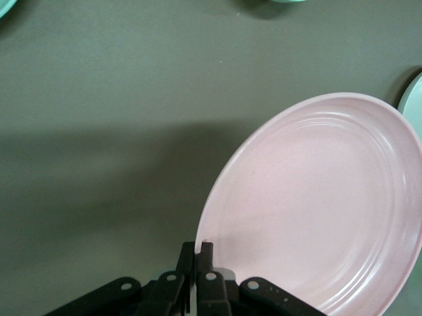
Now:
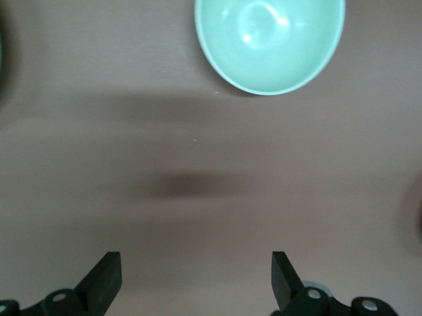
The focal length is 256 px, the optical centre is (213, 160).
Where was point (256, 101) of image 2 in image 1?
[270, 22]
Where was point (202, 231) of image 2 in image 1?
[231, 155]
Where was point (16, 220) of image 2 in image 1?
[41, 158]
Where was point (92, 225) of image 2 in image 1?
[127, 157]
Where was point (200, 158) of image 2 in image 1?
[227, 78]
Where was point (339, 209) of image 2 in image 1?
hidden
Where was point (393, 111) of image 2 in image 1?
[366, 36]
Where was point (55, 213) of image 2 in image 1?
[86, 145]
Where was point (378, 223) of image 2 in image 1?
hidden
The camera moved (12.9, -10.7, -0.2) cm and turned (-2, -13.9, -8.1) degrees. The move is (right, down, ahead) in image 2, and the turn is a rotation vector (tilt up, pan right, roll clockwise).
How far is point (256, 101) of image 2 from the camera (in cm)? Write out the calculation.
Same point in image 1: (270, 22)
Lens distortion: small
Without the rotation = (270, 22) rotated by (2, 13.9, 8.1) degrees = (365, 11)
Parallax in x = 365 − 256 = 109 px
Pixels from centre = 365 − 213 = 152 px
Depth = (focal length × move right − pixels from centre × move ahead) ÷ parallax = (256 × 12.9 − 152 × (-0.2)) ÷ 109 = (3302.4 − (-30.4)) ÷ 109 = 3332.8 ÷ 109 = 30.6 cm
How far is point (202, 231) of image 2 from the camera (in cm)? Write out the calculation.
Same point in image 1: (231, 155)
Lens distortion: small
Without the rotation = (231, 155) rotated by (2, 13.9, 8.1) degrees = (297, 153)
Parallax in x = 297 − 202 = 95 px
Pixels from centre = 297 − 213 = 84 px
Depth = (focal length × move right − pixels from centre × move ahead) ÷ parallax = (256 × 12.9 − 84 × (-0.2)) ÷ 95 = (3302.4 − (-16.8)) ÷ 95 = 3319.2 ÷ 95 = 34.9 cm
